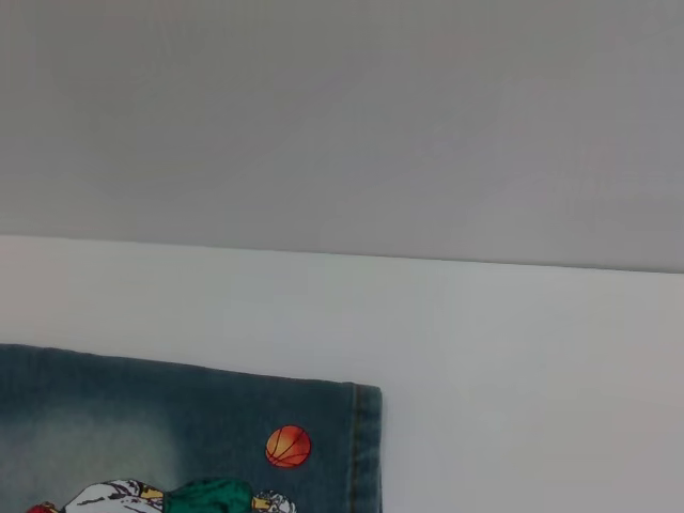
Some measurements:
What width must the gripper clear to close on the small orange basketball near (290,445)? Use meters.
0.027 meters.
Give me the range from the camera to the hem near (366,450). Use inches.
14.9 inches.
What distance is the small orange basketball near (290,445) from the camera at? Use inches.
15.1 inches.
